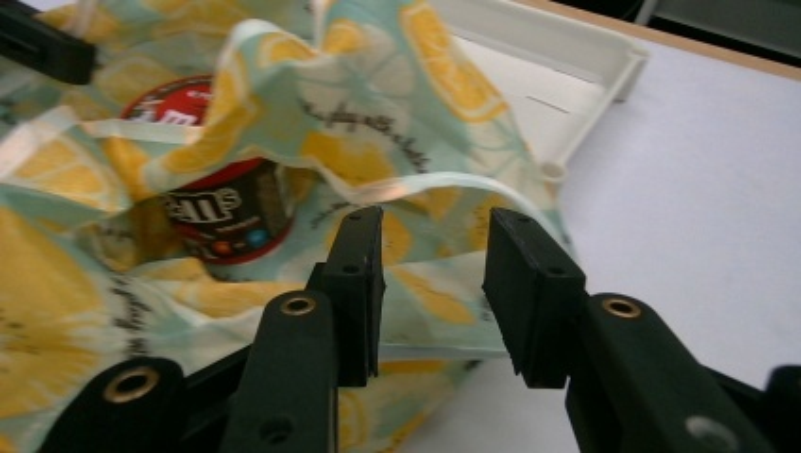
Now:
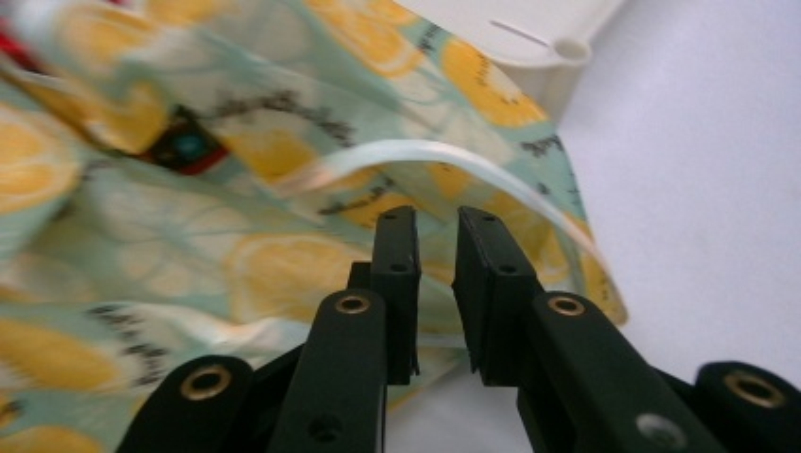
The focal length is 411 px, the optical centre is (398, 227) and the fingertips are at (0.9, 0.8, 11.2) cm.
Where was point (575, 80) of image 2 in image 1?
[556, 192]
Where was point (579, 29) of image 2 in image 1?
[557, 152]
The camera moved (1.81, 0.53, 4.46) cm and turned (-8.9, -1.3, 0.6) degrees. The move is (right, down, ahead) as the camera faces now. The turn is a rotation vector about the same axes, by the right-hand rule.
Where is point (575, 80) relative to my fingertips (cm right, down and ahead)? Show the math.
Same point in image 1: (556, 192)
Lens distortion: small
With the camera's turn undone = (556, 192) rotated by (8.9, 1.3, -0.6) degrees = (570, 124)
Parallax in y = 124 - 80 = 44 px
Pixels from centre = 124 - 227 = -103 px
Depth = (focal length * move down - pixels from centre * move ahead) / parallax = (411 * 0.53 - (-103) * 4.46) / 44 = (217.83 - (-459.38)) / 44 = 677.21 / 44 = 15.4 cm
Right of the camera = (x - centre x) * depth / focal length = (575 - 398) * 15.4 / 411 = 6.6 cm
Down from the camera = (y - centre y) * depth / focal length = (80 - 227) * 15.4 / 411 = -5.5 cm
From the fingertips = (right, down, depth) - fingertips = (6.6, -5.5, 15.4) - (0.9, 0.8, 11.2) = (5.7, -6.3, 4.2) cm
Between the fingers? no
